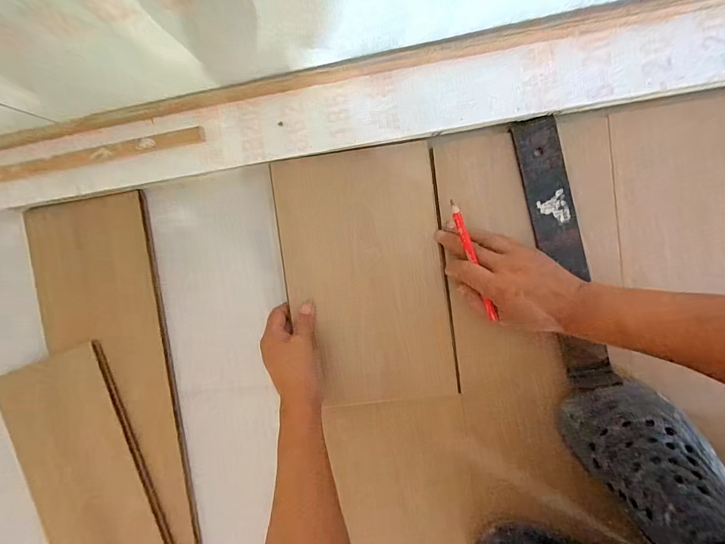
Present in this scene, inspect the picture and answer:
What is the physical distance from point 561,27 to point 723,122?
21.0 cm

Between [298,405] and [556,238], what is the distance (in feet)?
1.18

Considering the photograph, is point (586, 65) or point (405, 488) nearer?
point (586, 65)

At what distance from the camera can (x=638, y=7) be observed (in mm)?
384

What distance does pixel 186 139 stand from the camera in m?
0.45

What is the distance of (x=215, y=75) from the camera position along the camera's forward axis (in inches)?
15.30

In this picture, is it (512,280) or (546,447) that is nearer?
(512,280)

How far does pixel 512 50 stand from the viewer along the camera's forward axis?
1.315 ft

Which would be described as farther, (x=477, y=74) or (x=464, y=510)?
(x=464, y=510)

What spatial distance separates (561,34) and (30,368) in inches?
33.12

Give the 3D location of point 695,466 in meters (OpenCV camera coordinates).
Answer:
(0.351, 0.205, 0.375)

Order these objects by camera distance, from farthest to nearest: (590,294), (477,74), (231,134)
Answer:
(231,134) → (477,74) → (590,294)

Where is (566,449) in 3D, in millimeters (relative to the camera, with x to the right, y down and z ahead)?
(257, 223, 450)

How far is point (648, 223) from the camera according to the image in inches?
16.56

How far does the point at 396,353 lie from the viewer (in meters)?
0.47

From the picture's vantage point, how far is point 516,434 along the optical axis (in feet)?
1.52

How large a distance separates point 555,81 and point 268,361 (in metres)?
0.47

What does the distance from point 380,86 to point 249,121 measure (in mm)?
169

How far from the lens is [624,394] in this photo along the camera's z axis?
40.1 cm

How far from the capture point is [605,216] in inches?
16.94

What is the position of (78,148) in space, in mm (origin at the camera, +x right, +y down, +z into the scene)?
(-388, -169, 487)

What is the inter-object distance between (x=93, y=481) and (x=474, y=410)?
2.025 ft

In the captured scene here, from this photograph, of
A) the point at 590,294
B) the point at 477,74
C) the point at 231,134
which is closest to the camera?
the point at 590,294
